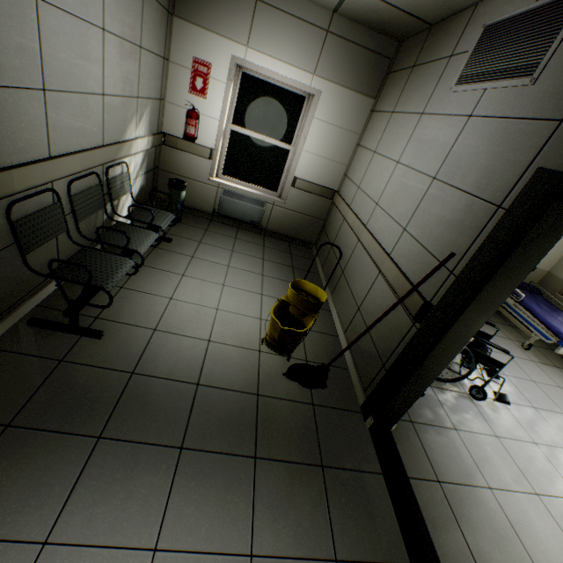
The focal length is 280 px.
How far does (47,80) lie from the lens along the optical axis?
1947mm

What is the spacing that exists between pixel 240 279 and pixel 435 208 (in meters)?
2.41

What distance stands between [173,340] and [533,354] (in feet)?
18.6

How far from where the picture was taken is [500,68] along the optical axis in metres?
2.00

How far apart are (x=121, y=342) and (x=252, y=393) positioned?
46.7 inches

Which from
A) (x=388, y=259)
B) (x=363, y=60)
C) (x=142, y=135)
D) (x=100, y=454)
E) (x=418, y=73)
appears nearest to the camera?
(x=100, y=454)

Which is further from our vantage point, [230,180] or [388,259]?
[230,180]

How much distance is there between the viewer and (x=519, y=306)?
494cm

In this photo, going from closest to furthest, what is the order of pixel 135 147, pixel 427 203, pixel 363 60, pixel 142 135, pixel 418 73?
pixel 427 203, pixel 418 73, pixel 135 147, pixel 142 135, pixel 363 60

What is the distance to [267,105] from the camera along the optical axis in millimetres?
4406

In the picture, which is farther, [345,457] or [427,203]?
[427,203]

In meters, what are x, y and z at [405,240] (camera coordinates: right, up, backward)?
(1.15, 0.38, -2.62)

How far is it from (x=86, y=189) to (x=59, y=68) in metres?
0.95

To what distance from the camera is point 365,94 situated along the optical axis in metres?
4.23

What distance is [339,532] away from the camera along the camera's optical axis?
1.73m

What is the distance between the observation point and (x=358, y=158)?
4352 mm

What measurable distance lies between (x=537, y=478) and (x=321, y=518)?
2.26 meters

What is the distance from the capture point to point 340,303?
143 inches

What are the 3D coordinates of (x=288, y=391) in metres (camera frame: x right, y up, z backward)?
(0.07, -0.97, -2.50)

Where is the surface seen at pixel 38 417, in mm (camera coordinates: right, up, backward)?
(-1501, -839, -1737)

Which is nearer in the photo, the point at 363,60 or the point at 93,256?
the point at 93,256

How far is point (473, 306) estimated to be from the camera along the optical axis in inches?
70.1

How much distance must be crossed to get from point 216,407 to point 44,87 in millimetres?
2574
